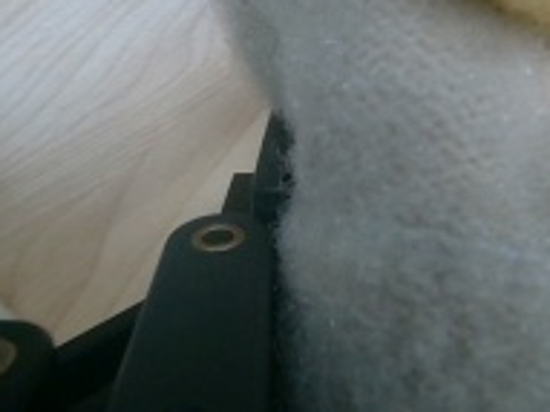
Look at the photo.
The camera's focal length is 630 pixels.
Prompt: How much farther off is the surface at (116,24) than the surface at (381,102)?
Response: 17 centimeters

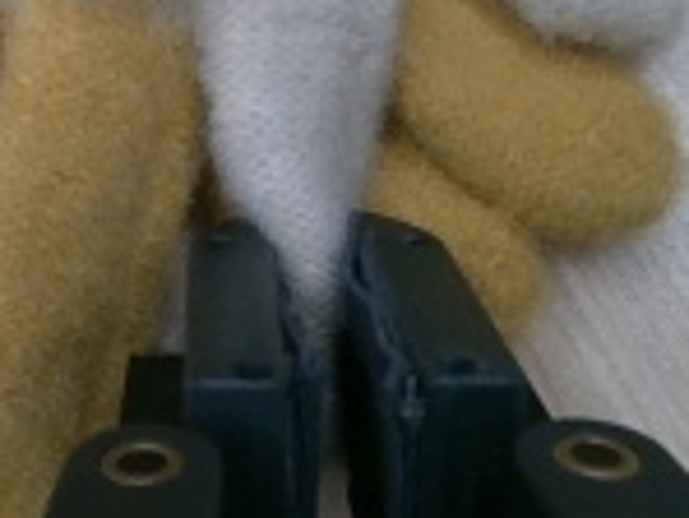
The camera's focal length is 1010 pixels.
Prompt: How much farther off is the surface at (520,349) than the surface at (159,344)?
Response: 2 centimeters

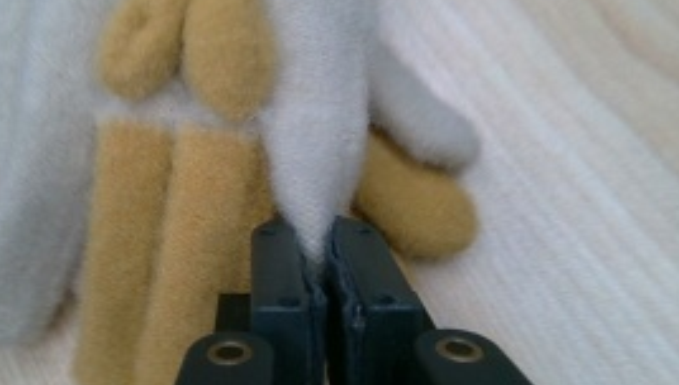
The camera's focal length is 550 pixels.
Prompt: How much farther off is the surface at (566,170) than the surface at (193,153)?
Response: 4 centimeters

